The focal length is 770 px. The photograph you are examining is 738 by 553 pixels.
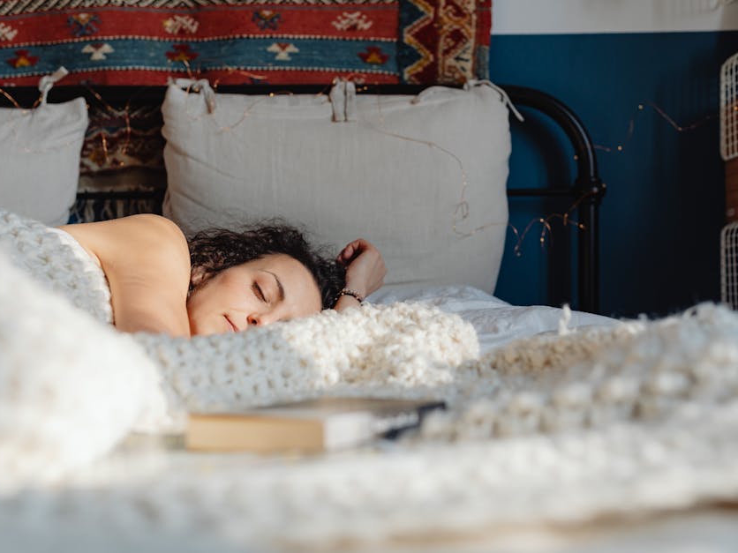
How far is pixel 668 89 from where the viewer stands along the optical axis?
2.25 m

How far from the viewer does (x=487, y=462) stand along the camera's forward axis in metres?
0.40

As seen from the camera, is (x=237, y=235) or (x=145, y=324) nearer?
(x=145, y=324)

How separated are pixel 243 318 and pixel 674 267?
5.00 ft

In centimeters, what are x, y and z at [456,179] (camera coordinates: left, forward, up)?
(-21, 184, 23)

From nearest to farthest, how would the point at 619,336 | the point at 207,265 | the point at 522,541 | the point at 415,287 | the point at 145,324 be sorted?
the point at 522,541
the point at 619,336
the point at 145,324
the point at 207,265
the point at 415,287

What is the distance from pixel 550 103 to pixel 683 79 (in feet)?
1.62

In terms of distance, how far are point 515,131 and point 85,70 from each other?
1.21 metres

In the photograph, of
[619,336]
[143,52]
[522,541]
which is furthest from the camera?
[143,52]

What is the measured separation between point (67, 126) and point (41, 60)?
1.30 feet

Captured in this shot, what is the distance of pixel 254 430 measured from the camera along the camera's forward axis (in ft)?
1.67

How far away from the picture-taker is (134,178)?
2.04 m

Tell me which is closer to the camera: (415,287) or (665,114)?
(415,287)

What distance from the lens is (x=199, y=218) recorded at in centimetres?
180

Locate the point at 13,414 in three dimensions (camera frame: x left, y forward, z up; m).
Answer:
(0.19, 0.41, -0.07)

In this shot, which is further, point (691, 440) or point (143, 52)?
point (143, 52)

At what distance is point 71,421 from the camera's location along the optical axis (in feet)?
1.42

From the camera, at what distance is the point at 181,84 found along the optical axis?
191 cm

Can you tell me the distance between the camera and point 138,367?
0.53 m

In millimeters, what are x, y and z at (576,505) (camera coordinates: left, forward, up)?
(-100, 368, -110)

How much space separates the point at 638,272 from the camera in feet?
7.42

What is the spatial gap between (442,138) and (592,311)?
2.05 ft

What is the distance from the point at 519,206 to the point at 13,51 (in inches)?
58.3
